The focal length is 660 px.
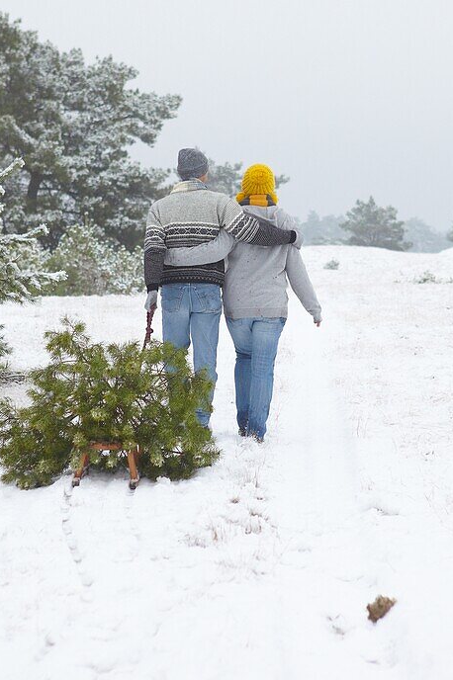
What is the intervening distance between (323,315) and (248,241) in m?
10.9

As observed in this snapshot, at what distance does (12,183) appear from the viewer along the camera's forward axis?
27.9 metres

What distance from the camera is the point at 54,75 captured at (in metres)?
27.9

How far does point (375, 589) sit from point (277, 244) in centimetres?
300

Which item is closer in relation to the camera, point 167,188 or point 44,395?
point 44,395

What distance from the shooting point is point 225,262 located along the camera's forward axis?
5602mm

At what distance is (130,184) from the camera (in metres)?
28.3

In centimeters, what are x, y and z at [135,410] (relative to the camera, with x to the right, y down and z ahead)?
(-67, 51, 484)

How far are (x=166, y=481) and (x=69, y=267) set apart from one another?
17.2 m

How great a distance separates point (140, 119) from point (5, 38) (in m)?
6.50

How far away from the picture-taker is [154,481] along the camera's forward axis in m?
4.93

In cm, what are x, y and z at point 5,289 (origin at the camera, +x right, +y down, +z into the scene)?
(-254, -59, 754)

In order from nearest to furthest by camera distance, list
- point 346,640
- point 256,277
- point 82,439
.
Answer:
point 346,640
point 82,439
point 256,277

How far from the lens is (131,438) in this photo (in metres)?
4.76

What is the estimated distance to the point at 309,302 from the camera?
19.4 ft

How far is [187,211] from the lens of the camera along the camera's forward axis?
5432 millimetres

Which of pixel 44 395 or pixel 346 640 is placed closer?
pixel 346 640

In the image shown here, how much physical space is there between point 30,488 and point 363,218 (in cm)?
6514

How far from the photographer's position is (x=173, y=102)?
30119 millimetres

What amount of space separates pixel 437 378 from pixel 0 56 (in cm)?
2413

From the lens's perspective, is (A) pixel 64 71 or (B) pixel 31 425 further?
(A) pixel 64 71

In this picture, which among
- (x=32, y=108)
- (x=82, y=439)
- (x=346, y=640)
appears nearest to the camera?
(x=346, y=640)

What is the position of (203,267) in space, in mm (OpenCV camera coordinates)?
(-193, -607, 5428)
